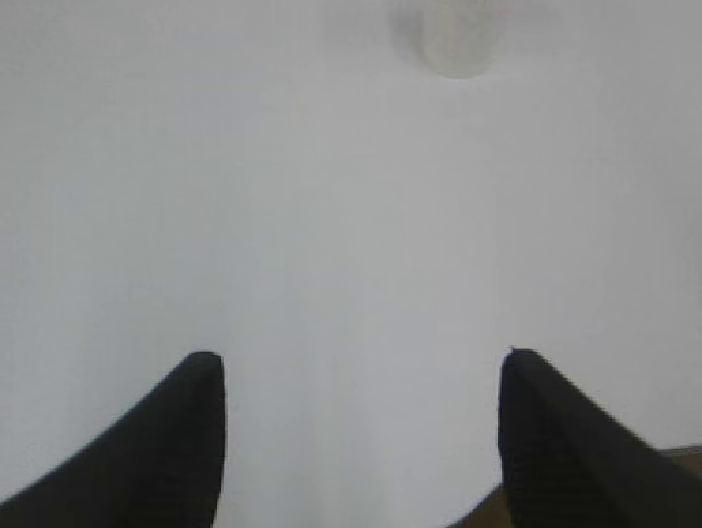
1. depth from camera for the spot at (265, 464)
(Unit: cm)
The spot at (265, 464) sits about 34.8 centimeters away.
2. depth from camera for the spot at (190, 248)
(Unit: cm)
The spot at (190, 248) sits about 41.5 centimeters away.
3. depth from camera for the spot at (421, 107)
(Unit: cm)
The spot at (421, 107) sits about 48.1 centimeters away.
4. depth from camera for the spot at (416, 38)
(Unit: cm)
The spot at (416, 38) sits about 52.0 centimeters away.
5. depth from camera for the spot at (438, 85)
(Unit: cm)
The spot at (438, 85) sits about 49.3 centimeters away.
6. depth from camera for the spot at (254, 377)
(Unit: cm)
The spot at (254, 377) sits about 37.2 centimeters away.
